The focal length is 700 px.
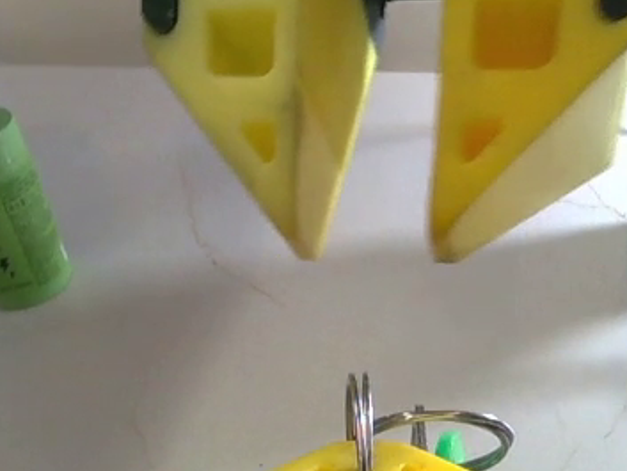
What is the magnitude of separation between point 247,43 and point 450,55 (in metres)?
0.031

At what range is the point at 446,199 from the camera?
0.091 m

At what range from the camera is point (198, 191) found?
50.2 centimetres

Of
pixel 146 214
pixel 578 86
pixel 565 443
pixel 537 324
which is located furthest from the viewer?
pixel 146 214

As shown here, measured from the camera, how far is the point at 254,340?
375 millimetres

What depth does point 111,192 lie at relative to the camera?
1.676 ft

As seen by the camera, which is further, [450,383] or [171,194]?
[171,194]

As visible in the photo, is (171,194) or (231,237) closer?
(231,237)

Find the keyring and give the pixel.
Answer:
(361,415)

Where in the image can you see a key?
[448,448]

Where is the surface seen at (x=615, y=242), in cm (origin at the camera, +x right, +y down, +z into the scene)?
(18.1, 0.4, 40.7)

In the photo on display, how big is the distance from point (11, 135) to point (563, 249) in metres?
0.314

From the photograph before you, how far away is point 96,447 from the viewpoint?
0.329m

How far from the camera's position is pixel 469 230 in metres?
0.094

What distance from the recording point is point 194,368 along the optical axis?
36.3cm

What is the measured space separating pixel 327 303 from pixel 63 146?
30.2 centimetres

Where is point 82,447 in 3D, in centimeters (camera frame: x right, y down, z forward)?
(-10.6, 9.7, 33.0)

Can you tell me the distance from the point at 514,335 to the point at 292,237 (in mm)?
282

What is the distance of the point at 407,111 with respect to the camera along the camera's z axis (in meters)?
0.571
